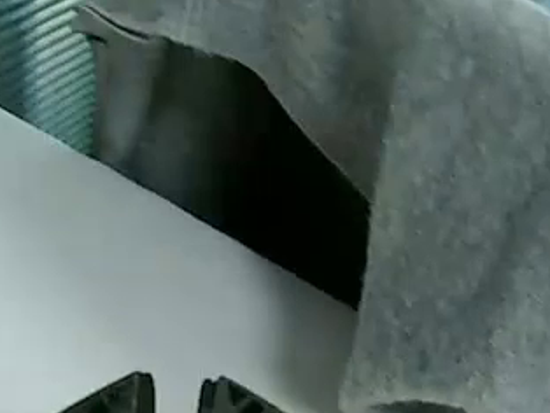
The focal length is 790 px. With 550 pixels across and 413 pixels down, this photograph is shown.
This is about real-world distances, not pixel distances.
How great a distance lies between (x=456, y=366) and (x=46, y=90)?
103.1 cm

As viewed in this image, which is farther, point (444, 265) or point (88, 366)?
point (88, 366)

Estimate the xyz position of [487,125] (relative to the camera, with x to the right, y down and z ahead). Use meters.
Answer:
(0.092, -0.035, 0.368)

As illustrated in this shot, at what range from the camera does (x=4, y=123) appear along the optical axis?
0.64 metres

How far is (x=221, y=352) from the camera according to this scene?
0.51 metres

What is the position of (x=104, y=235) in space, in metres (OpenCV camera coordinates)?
(-0.123, 0.020, 0.565)

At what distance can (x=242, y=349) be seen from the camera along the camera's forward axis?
0.51 meters

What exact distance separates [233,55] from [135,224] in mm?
151

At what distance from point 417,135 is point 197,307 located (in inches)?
8.45

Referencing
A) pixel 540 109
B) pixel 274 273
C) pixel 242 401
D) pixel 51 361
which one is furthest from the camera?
pixel 274 273

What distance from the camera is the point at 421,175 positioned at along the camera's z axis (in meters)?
0.38

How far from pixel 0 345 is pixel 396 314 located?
0.25 metres

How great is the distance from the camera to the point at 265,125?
594 millimetres

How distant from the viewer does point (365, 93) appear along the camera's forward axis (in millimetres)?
454

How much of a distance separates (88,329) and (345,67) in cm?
22.6

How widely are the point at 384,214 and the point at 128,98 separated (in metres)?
0.27

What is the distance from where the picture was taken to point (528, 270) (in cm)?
35.1

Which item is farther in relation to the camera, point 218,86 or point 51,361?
point 218,86

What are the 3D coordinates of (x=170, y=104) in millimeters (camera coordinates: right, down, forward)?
(-78, -76, 594)

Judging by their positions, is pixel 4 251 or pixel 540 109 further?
pixel 4 251

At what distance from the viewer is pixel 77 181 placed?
603mm

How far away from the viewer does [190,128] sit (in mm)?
603

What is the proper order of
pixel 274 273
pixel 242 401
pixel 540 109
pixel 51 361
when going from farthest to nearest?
pixel 274 273 > pixel 51 361 > pixel 540 109 > pixel 242 401
